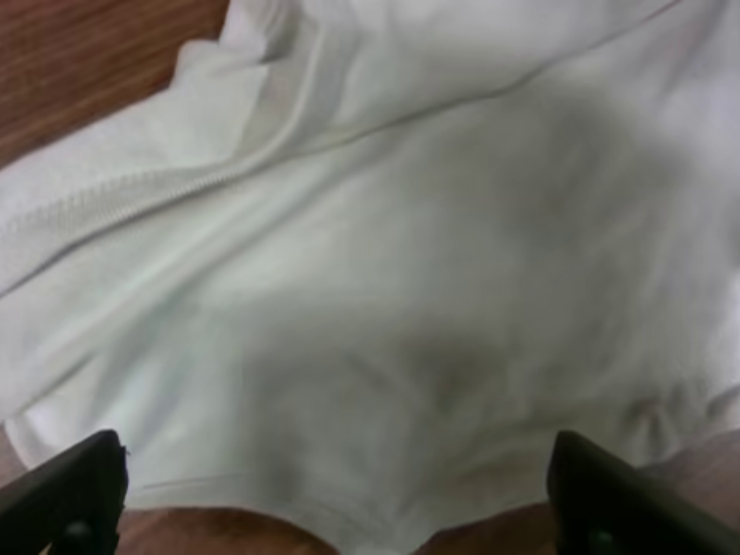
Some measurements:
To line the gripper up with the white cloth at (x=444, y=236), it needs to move 1.3 inches right.
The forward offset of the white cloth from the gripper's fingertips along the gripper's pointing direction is 3.0 inches.
